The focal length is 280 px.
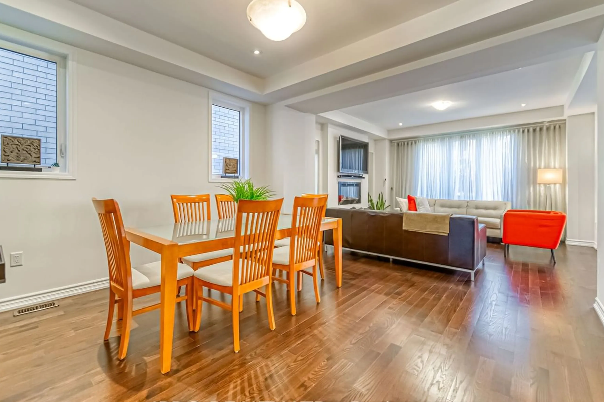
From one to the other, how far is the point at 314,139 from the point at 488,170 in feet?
14.4

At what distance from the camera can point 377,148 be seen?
8.19 m

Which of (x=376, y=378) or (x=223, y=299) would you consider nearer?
(x=376, y=378)

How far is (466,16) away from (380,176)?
237 inches

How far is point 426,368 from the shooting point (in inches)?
67.4

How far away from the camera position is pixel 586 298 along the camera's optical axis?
2.72m

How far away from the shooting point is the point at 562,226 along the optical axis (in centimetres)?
390

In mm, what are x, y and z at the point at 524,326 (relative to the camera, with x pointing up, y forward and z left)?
(-962, 2200, -1724)

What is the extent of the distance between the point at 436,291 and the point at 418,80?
247cm

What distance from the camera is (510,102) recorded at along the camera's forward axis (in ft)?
17.3

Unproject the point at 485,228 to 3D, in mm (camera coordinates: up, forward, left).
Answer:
(-351, 3698, -2427)

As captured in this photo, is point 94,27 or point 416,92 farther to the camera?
point 416,92

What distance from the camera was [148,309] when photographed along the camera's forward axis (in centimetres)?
188

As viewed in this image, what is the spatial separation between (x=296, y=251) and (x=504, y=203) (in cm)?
557

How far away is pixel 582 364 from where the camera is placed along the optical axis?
1.72 metres

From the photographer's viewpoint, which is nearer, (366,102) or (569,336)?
(569,336)

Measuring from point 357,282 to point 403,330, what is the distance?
1.05 metres

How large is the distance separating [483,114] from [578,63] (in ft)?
8.35

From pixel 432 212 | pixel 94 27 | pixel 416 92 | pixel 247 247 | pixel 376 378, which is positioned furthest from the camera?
pixel 432 212

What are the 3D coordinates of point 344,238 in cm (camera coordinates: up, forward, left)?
(-57, 439, -66)

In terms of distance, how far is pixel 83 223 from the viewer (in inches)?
114

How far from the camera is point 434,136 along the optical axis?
7.29 m

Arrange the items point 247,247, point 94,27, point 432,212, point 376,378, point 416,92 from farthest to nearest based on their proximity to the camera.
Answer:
1. point 432,212
2. point 416,92
3. point 94,27
4. point 247,247
5. point 376,378
